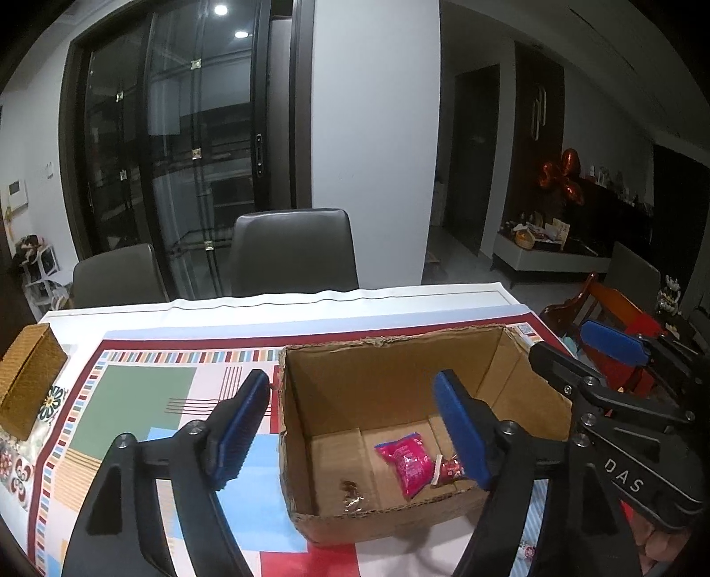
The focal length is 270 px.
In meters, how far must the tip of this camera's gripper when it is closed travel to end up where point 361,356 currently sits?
0.11

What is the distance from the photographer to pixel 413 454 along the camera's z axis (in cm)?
25.3

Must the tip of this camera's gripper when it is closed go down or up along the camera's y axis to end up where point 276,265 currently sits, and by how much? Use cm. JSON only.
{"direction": "up", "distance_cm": 14.6}

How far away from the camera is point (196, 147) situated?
1.04 metres

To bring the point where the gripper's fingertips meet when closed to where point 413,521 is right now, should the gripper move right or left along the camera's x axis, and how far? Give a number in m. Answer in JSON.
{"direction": "right", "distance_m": 0.045}

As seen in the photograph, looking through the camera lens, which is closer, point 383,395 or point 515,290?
point 383,395

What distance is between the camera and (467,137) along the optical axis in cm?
252.0

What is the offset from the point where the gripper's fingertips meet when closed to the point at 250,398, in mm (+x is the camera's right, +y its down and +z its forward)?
(-41, 5, -30)

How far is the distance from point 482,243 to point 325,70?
228.7cm

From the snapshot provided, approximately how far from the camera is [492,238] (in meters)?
2.36

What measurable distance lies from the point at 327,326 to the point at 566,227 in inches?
101.83

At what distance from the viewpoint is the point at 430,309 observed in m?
0.55

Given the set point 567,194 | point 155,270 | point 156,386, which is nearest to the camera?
point 156,386

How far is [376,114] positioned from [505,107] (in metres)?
1.76

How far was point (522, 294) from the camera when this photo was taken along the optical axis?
201.5 cm

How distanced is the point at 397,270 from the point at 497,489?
1426mm

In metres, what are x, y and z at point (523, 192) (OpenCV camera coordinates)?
(1.567, -1.001, 1.993)

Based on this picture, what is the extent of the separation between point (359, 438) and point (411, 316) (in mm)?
289

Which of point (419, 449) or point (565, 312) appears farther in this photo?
point (565, 312)

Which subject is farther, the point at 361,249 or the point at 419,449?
the point at 361,249

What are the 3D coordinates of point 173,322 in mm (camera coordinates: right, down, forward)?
(-377, 43, 487)

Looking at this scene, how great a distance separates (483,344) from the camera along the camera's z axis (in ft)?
0.87

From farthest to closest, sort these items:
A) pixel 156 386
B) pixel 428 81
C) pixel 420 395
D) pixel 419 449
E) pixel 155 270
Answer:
pixel 428 81, pixel 155 270, pixel 156 386, pixel 420 395, pixel 419 449

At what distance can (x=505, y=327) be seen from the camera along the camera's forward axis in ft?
0.84

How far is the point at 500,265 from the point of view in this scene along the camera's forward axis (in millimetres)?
2291

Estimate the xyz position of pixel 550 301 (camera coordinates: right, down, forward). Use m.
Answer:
(1.739, -0.007, 1.928)

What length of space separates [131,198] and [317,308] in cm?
146.1
